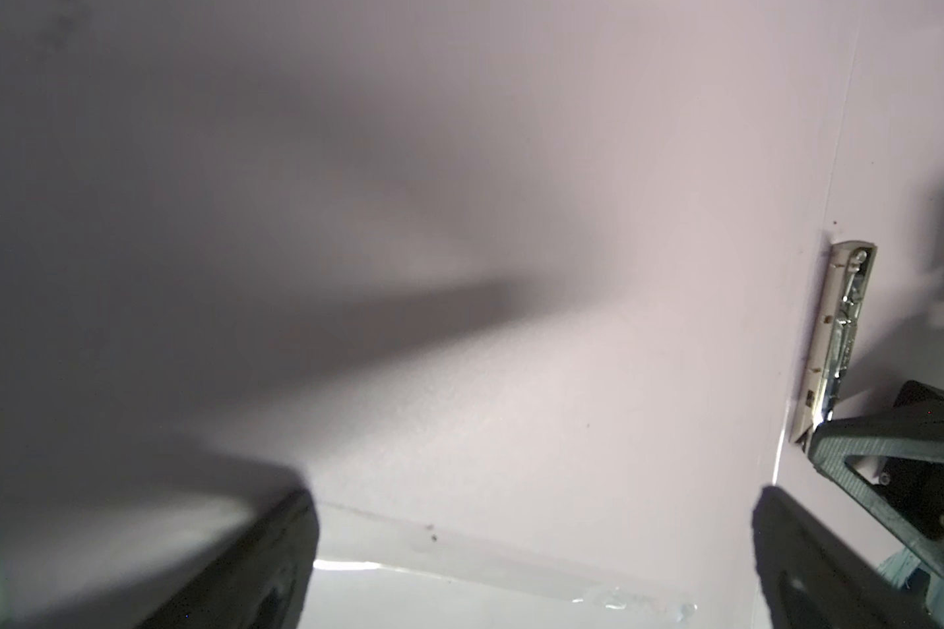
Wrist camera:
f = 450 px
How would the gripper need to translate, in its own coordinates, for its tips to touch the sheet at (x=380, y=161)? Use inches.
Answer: left by 1.2 inches, then up by 2.5 inches, then forward by 1.2 inches
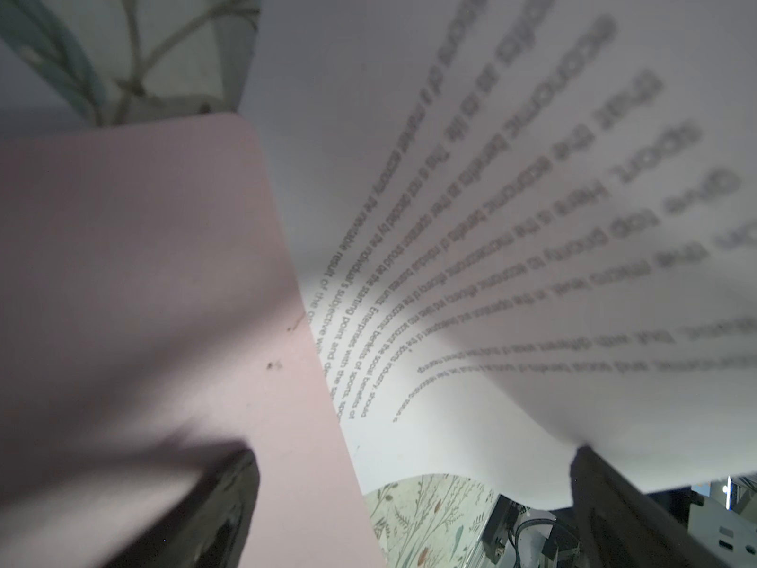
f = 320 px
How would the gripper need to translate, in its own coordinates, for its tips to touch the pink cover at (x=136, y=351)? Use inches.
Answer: left by 2.4 inches, then up by 1.7 inches, then back by 0.2 inches
